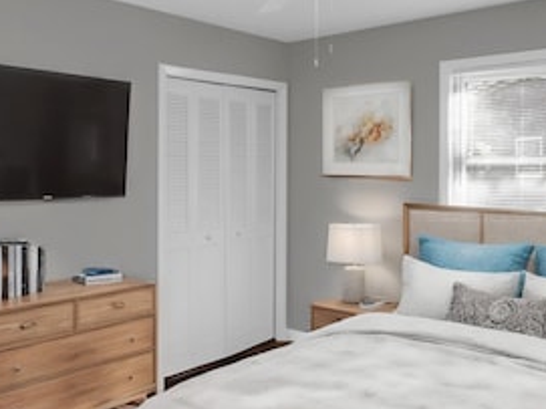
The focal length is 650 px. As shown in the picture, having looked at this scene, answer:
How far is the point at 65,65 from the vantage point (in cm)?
367

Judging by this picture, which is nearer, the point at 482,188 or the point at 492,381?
the point at 492,381

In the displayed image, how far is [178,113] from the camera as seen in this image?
14.5ft

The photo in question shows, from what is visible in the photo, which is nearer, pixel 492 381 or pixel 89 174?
pixel 492 381

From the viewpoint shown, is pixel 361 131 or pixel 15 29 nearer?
pixel 15 29

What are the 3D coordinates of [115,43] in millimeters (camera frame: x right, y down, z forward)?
(-977, -1003, 3942)

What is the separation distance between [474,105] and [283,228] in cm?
180

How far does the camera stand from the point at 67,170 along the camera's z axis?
3.64 meters

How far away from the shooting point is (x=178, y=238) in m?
4.52

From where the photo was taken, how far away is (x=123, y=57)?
3995 mm

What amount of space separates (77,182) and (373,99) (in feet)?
7.24

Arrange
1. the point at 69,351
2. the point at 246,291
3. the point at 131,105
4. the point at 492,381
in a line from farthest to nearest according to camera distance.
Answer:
the point at 246,291, the point at 131,105, the point at 69,351, the point at 492,381

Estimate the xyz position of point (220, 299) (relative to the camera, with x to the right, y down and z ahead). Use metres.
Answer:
(-0.40, 0.70, 4.88)

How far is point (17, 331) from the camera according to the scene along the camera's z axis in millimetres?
3118

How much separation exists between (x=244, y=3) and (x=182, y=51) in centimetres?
63

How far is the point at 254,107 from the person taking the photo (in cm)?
501

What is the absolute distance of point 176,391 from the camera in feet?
8.62

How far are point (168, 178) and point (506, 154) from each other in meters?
2.22

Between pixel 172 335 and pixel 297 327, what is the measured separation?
1188 mm

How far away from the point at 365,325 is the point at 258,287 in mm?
1856

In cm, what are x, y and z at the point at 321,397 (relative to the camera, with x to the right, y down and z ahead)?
(18, 73, 251)

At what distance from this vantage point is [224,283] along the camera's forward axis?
4903 millimetres

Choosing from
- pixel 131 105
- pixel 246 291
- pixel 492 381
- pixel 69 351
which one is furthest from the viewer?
pixel 246 291
